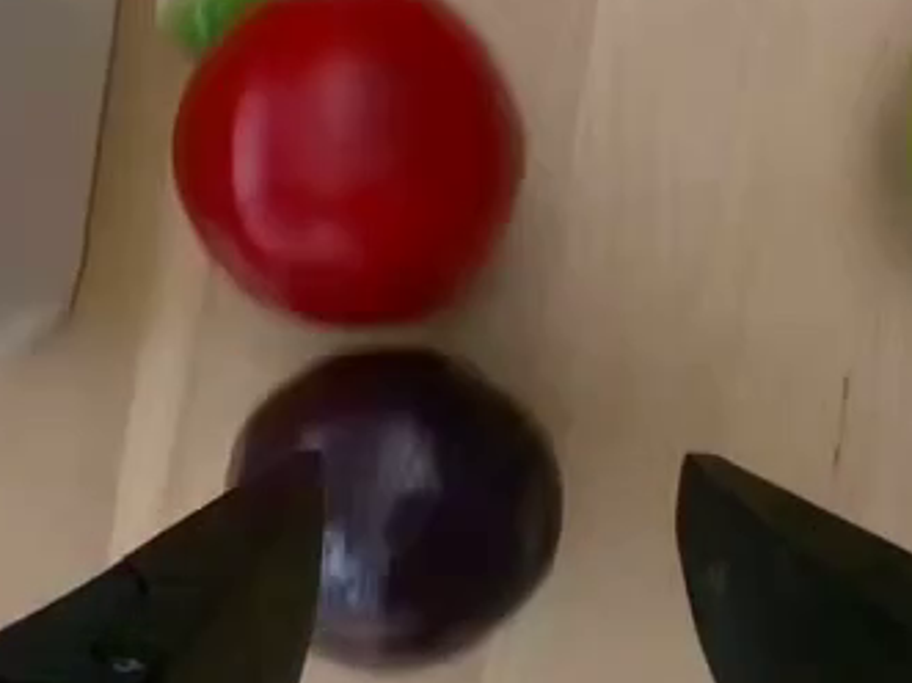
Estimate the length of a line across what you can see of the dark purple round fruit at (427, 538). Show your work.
Real size ≈ 6.3 cm
Opposite edges: (337, 355), (478, 642)
Size in the image = sqrt((478 - 337)^2 + (642 - 355)^2) = 320 px
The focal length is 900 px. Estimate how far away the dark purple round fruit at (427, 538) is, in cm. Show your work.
Distance = focal length * real size / size in the image = 900 * 6.3 / 320 = 17.7 cm
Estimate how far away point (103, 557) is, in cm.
21.7
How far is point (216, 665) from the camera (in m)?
0.067
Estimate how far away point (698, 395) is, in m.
0.212
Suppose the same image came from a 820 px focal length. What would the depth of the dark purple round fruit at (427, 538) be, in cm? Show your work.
Distance = focal length * real size / size in the image = 820 * 6.3 / 320 = 16.1 cm
